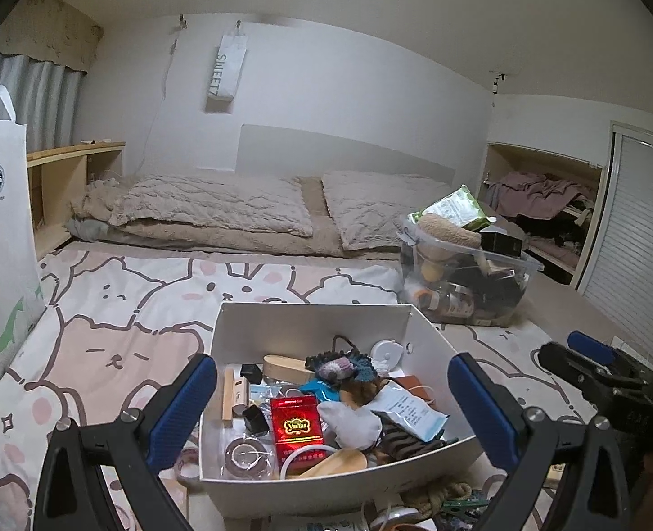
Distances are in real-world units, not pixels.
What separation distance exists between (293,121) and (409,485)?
1267 millimetres

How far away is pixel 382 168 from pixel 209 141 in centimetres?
82.6

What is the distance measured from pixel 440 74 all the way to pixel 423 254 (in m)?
1.206

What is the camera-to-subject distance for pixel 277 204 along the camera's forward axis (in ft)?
2.962

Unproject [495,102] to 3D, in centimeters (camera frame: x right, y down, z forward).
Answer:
(103.7, -102.2, 125.1)

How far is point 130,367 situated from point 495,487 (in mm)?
553

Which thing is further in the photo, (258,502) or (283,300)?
(283,300)

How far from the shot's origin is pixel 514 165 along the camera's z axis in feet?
4.734

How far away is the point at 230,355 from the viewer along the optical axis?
1.279ft

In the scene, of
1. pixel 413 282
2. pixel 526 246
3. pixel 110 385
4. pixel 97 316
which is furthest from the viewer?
pixel 526 246

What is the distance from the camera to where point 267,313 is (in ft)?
1.258

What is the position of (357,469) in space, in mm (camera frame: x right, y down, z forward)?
(30, 201, 219)

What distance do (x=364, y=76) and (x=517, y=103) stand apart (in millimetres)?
913

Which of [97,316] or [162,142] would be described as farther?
[162,142]

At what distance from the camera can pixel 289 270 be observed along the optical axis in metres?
0.727

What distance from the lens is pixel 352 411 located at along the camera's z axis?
0.886 ft

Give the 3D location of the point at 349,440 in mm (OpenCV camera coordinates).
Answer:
(22, 171, 232)

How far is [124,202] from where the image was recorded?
0.666 m

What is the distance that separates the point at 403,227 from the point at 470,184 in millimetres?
1134

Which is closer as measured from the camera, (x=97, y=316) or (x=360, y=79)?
(x=97, y=316)

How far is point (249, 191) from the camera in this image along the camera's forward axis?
0.915 metres

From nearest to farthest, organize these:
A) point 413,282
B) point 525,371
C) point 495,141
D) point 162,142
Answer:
point 525,371
point 413,282
point 162,142
point 495,141

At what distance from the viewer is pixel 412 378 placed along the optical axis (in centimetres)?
40.3
